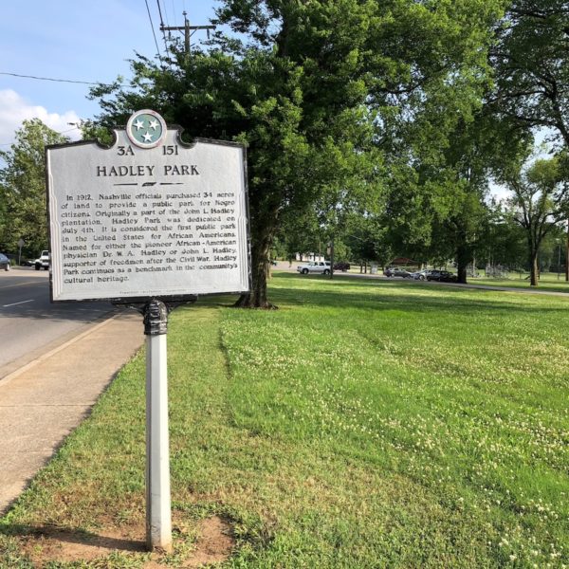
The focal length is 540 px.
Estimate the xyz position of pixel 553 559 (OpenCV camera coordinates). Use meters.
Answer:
(1.51, 1.54, 3.05)

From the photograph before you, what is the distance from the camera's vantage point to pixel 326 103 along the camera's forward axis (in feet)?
48.6

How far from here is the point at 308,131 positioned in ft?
48.6

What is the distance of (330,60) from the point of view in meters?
15.0

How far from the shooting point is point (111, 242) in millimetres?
3166

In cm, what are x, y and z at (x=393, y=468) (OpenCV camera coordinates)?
(85, 144, 428)

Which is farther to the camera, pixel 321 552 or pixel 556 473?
pixel 556 473

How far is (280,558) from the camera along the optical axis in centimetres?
303

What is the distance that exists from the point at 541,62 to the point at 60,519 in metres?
20.0

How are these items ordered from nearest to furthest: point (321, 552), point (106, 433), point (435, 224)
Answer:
point (321, 552)
point (106, 433)
point (435, 224)

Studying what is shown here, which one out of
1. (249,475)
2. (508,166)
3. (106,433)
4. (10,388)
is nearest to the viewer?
(249,475)

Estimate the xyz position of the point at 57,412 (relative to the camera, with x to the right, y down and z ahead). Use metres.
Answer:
(-2.45, 1.39, 5.86)

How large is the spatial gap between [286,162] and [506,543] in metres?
11.5

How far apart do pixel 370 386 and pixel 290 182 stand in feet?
29.0

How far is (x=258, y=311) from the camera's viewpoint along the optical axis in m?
15.9

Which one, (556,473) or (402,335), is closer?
(556,473)

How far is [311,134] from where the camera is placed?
48.8ft

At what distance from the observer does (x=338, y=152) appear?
43.5ft

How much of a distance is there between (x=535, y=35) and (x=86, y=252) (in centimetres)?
1878

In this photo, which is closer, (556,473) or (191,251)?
(191,251)

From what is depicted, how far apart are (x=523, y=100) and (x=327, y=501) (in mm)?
20524

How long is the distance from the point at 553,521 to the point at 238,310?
42.7 feet

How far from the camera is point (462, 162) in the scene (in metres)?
22.5
